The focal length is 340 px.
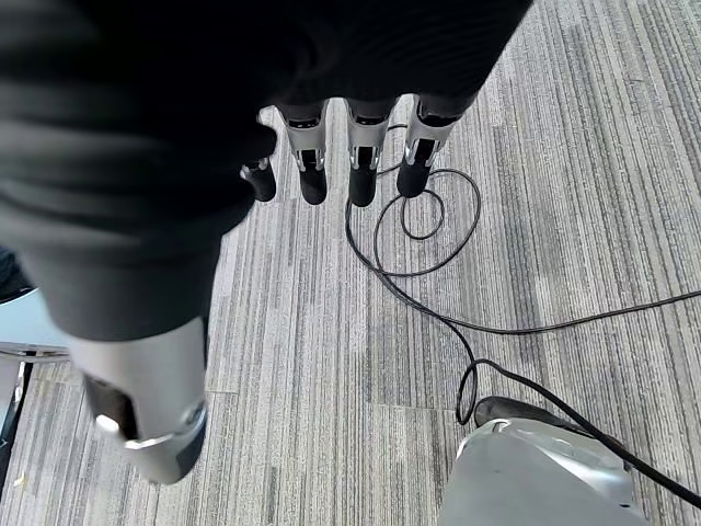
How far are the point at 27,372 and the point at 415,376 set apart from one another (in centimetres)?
131.3

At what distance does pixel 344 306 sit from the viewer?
69.1 cm

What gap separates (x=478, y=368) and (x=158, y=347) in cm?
58.2

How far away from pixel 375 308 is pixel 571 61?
0.557 metres

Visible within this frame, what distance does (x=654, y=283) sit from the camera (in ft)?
1.608

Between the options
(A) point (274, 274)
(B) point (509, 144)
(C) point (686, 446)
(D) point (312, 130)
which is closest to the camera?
(D) point (312, 130)

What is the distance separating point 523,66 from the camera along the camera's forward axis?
0.646 m

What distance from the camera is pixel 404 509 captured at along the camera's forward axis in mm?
570

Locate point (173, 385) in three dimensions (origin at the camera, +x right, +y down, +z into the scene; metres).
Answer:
(-0.034, 0.022, 0.073)

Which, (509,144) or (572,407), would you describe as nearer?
(572,407)

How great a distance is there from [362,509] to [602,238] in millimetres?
589

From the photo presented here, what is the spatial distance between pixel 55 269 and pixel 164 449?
48 mm

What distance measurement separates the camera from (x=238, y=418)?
2.454 ft

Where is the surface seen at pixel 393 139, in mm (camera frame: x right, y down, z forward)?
(123, -291, 722)

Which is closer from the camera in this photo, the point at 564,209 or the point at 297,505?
the point at 564,209

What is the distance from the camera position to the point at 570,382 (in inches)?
20.09

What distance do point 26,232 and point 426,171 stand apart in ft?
0.489

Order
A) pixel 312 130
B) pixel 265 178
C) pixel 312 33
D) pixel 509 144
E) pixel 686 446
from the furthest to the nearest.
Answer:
pixel 509 144 → pixel 686 446 → pixel 265 178 → pixel 312 130 → pixel 312 33

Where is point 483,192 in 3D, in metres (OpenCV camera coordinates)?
(0.269, -0.158, 0.628)

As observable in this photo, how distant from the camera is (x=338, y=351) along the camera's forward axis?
26.61 inches

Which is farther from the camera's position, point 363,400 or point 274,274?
point 274,274

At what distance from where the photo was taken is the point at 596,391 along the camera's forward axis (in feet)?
1.622

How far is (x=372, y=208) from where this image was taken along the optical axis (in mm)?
709
